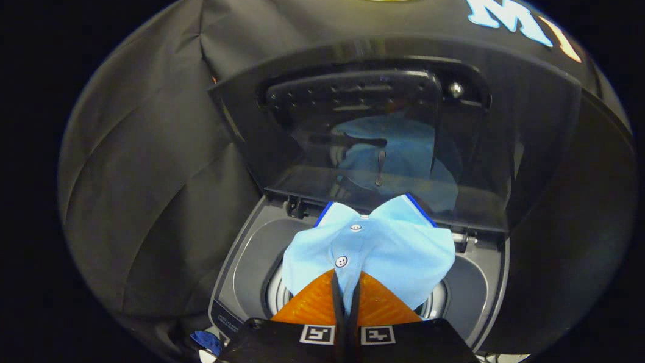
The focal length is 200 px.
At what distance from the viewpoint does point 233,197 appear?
66.0 cm

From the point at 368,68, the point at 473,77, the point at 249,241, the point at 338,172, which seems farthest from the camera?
the point at 249,241

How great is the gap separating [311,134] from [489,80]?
17.2 cm

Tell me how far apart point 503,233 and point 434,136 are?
0.543 ft

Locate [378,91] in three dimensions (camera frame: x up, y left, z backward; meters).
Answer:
(0.080, -0.040, -0.135)

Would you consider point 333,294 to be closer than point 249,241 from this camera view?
Yes

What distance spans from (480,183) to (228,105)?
0.965ft

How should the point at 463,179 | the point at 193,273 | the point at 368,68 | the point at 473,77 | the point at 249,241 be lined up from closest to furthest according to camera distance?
the point at 473,77 < the point at 368,68 < the point at 463,179 < the point at 249,241 < the point at 193,273

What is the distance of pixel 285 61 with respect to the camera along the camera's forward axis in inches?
5.70

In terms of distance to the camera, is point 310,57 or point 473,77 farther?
point 310,57

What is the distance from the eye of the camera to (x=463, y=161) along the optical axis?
143mm

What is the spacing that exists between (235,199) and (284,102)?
58.0cm

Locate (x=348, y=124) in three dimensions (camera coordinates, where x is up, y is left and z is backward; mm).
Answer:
(59, -22, -172)

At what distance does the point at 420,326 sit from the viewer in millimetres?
53

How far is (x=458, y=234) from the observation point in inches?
7.39

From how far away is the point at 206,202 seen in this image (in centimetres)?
59.3

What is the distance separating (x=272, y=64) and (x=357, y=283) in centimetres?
21.1

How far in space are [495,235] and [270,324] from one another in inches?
9.80

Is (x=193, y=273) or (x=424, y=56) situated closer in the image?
(x=424, y=56)

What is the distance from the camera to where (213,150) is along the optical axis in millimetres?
582

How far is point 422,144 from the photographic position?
15.3 cm

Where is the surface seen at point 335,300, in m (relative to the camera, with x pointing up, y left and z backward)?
(-0.073, -0.005, -0.089)

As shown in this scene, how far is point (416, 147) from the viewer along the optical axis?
0.158m
